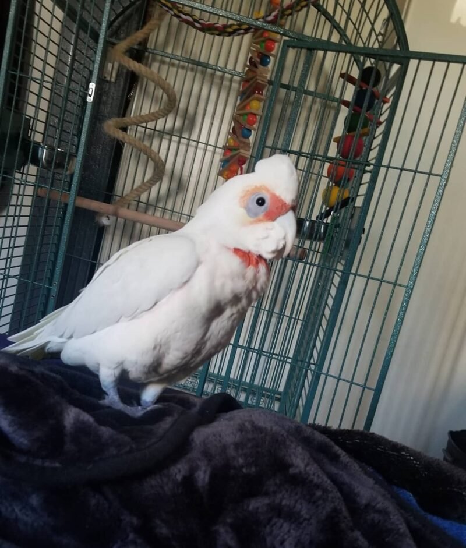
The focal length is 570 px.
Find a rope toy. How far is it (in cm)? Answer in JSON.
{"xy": [139, 119], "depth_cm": 99.6}
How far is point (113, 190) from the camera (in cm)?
126.8
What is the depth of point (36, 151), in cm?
95.2
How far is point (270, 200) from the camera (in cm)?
57.0
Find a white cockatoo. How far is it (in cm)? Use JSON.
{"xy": [175, 289], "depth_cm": 58.8}
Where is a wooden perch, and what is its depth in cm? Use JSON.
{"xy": [130, 215], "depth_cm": 101.5}
